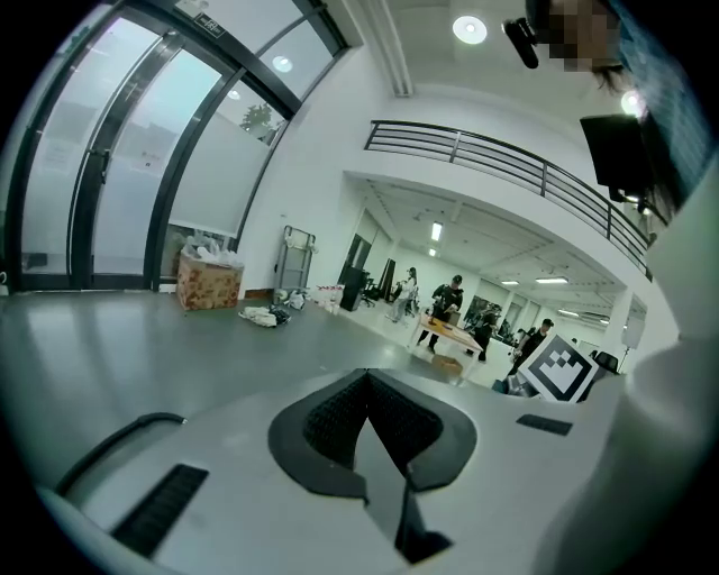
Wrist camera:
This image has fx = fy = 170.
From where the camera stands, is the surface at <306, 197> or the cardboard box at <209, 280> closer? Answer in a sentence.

Comparing the surface at <306, 197> and the cardboard box at <209, 280>, the smaller distance from the camera belongs to the cardboard box at <209, 280>.

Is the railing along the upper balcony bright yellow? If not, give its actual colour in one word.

Black

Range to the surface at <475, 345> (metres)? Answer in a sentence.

The distance from the camera to the surface at <475, 345> is 2.15 meters.

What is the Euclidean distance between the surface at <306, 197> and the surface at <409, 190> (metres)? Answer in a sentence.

The actual distance between the surface at <306, 197> and the surface at <409, 190> is close to 1.90 meters.

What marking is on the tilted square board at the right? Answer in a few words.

A black-and-white blocky pattern

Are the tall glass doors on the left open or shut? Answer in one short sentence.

The glass doors are shut.

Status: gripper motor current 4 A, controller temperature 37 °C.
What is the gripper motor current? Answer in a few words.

4 A

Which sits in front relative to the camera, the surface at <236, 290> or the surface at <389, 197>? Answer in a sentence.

Of the surface at <236, 290> and the surface at <389, 197>, nearest the camera position is the surface at <236, 290>.

